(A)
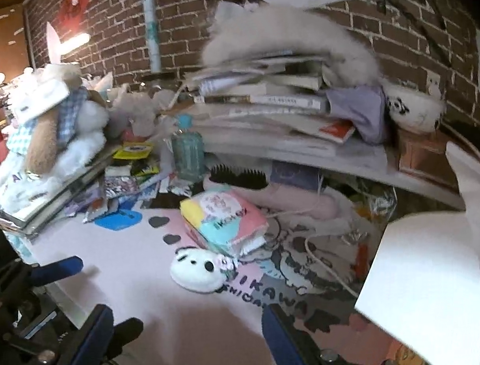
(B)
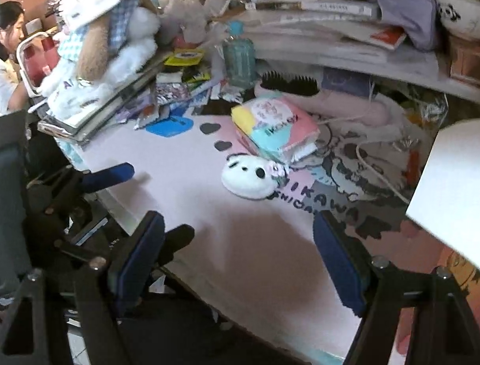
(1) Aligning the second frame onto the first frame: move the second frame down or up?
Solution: Down
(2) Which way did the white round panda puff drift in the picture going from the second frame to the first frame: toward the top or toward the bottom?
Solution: Toward the bottom
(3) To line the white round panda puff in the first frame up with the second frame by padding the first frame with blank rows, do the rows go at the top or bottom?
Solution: Bottom
